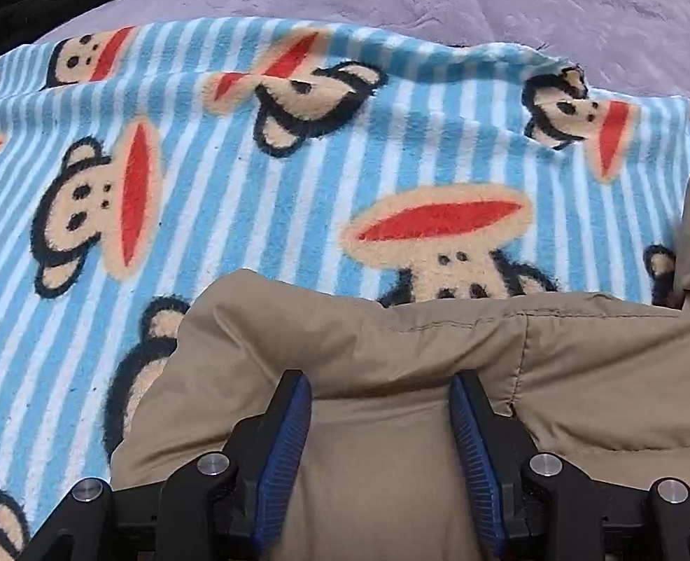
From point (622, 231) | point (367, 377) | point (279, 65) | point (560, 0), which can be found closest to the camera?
point (367, 377)

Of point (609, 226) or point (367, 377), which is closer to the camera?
point (367, 377)

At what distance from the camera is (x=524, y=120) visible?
0.575 ft

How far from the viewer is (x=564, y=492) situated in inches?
2.49

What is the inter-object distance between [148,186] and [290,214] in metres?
0.064

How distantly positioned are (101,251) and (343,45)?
0.141 m

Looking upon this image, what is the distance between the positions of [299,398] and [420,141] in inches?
4.46

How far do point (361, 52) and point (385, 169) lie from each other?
0.069m

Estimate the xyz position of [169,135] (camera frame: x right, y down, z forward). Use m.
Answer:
(-0.078, -0.063, 0.171)

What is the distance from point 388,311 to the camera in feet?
0.425

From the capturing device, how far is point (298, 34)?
0.606 feet

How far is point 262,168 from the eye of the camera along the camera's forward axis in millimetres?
162

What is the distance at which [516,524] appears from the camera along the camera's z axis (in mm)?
62

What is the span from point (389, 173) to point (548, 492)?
0.127 m

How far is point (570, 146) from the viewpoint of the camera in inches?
6.85

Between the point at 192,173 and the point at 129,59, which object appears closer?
the point at 192,173

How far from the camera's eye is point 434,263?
0.149 metres

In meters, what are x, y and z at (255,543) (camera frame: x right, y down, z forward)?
(-0.016, 0.045, 0.064)

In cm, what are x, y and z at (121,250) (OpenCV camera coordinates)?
(-8.7, -1.1, 15.1)

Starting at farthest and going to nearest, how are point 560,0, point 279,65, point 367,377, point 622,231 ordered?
1. point 560,0
2. point 279,65
3. point 622,231
4. point 367,377

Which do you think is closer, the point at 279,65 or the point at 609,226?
the point at 609,226

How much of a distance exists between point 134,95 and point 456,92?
153 millimetres

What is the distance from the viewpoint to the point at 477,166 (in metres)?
0.164
